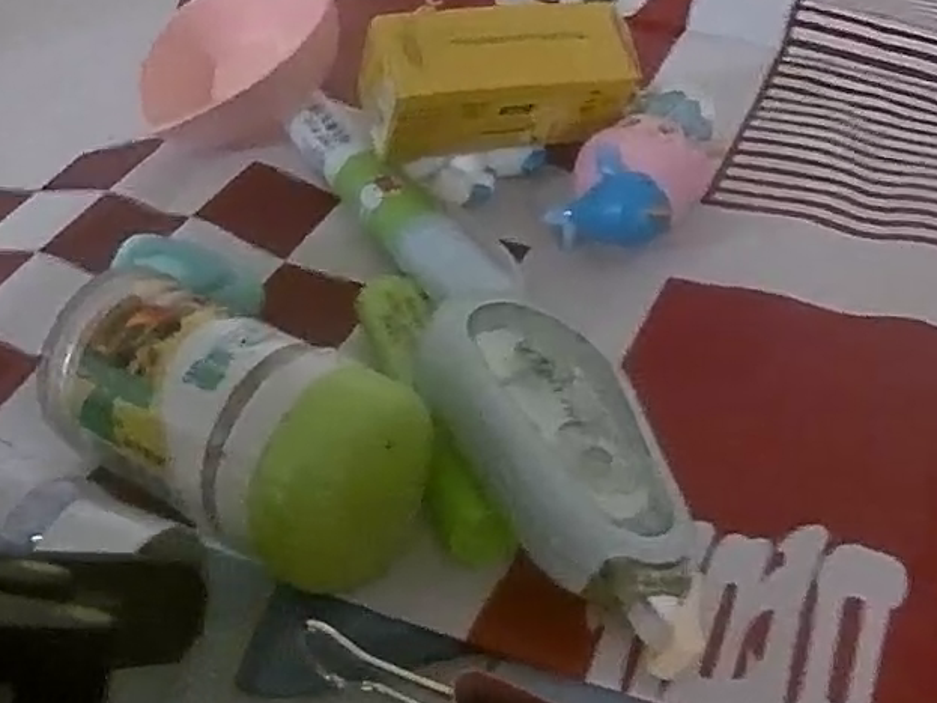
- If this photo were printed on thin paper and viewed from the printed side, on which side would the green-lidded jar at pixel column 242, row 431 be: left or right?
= left
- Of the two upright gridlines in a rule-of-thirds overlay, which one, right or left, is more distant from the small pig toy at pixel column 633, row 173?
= left
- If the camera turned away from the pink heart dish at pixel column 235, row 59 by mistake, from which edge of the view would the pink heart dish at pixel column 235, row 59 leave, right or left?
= left
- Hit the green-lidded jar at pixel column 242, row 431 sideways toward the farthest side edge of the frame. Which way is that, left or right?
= right
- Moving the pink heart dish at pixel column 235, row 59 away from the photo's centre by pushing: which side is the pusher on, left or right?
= right
